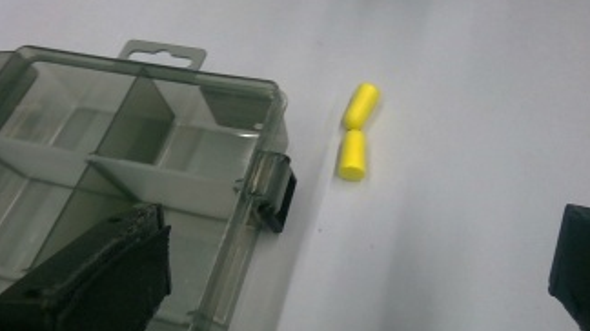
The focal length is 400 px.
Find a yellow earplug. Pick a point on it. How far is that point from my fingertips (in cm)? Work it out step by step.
Where the fingertips would meet: pixel (357, 219), depth: about 11.4 cm
Yellow earplug: pixel (365, 97), depth: about 19.9 cm
Ahead = object depth - fingertip depth = 19.9 - 11.4 = 8.5 cm
Right of the fingertips: about 1.1 cm
Down from the fingertips: about -5.6 cm
Straight-line distance = sqrt(ahead^2 + right^2 + down^2) = sqrt(8.5^2 + 1.1^2 + (-5.6)^2) = 10.2 cm
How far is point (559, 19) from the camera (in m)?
0.229
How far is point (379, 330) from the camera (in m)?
0.162
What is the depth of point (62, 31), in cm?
25.1
